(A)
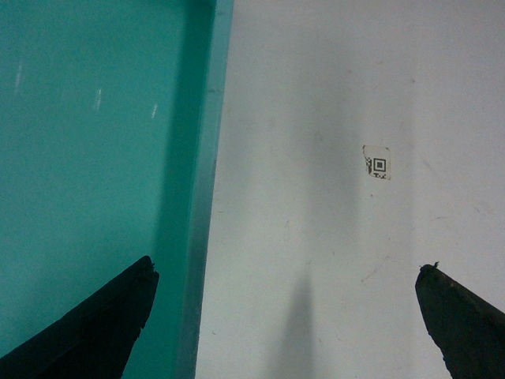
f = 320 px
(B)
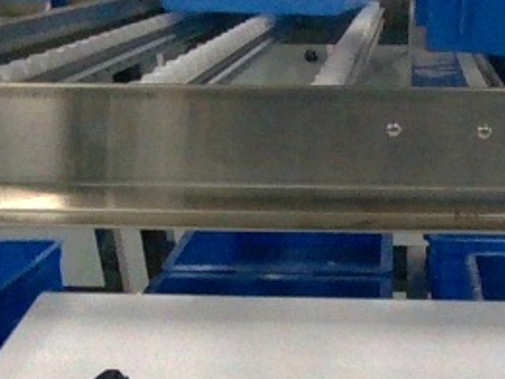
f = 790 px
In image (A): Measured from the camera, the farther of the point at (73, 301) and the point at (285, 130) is the point at (285, 130).
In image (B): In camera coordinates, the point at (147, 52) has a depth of 105.3 centimetres.
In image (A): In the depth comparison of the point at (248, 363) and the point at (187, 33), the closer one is the point at (248, 363).
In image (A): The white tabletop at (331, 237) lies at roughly 17.0 centimetres from the camera.
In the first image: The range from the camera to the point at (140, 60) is 17.5 centimetres.
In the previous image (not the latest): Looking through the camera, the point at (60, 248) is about 15.1 centimetres away.
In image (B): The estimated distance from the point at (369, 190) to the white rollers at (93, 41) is 53.3 centimetres.
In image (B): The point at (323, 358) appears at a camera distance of 54.2 centimetres.
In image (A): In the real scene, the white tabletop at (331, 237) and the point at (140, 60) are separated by 14.3 centimetres, point to point.
